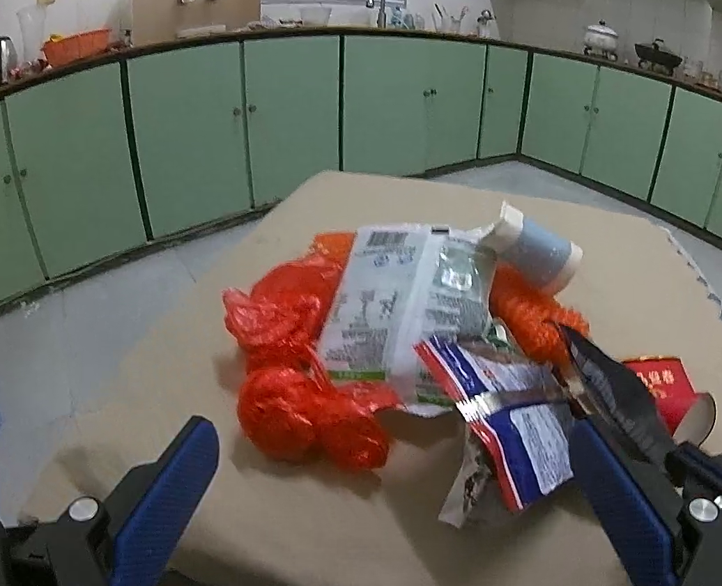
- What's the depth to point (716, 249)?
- 164.5 cm
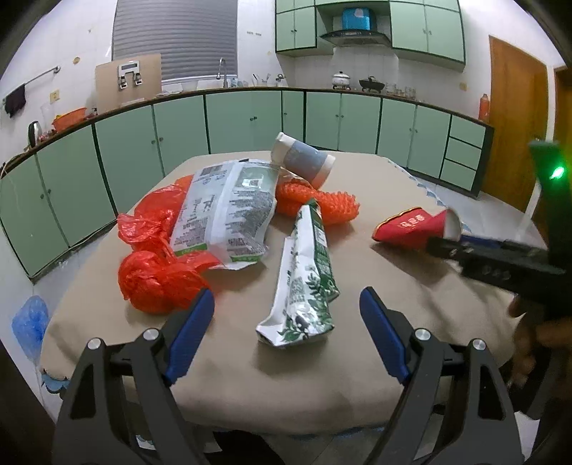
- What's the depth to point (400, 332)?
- 7.6 cm
